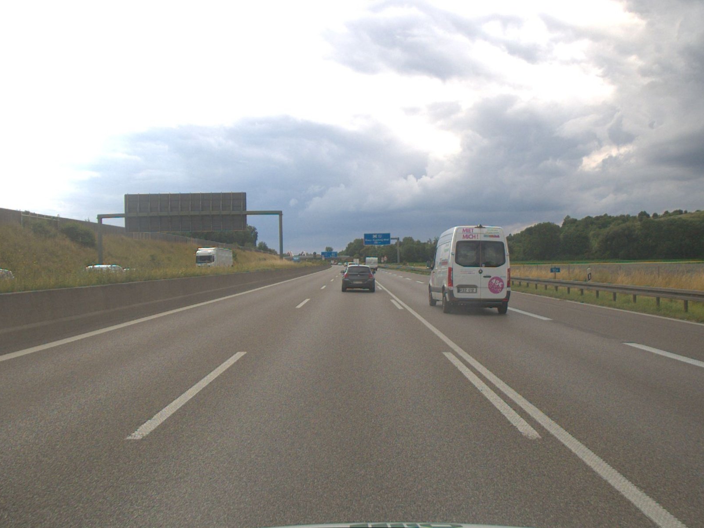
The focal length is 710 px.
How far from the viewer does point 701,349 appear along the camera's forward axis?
12713 mm

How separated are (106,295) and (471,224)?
33.6 ft

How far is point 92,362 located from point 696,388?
8.60m

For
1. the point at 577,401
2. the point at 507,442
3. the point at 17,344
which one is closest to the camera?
the point at 507,442

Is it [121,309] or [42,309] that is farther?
[121,309]

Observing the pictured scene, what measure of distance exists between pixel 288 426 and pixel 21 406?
304 centimetres

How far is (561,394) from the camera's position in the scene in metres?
8.28

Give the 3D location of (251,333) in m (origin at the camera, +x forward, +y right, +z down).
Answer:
(15.43, -2.17, 1.43)

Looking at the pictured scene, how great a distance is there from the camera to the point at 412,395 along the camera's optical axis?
8.30m

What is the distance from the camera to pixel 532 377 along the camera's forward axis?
9592 millimetres

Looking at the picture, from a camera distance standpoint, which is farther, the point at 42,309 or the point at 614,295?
the point at 614,295

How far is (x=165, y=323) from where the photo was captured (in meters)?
18.0

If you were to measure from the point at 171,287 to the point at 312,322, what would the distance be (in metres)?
8.20

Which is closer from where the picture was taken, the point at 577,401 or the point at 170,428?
the point at 170,428

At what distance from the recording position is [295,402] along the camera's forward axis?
7.78 meters

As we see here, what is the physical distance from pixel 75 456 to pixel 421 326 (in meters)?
12.2

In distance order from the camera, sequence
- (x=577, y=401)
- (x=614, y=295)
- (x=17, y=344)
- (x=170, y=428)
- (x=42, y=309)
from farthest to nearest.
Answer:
(x=614, y=295) > (x=42, y=309) > (x=17, y=344) > (x=577, y=401) > (x=170, y=428)

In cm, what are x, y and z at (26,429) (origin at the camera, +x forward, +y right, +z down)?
(662, -299, 145)

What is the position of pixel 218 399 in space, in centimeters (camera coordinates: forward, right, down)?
(802, -150, 145)

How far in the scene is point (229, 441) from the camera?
6.17 meters

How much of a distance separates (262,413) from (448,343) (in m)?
6.92

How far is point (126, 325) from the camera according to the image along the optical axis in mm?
17158

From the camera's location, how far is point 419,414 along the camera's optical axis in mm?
7190
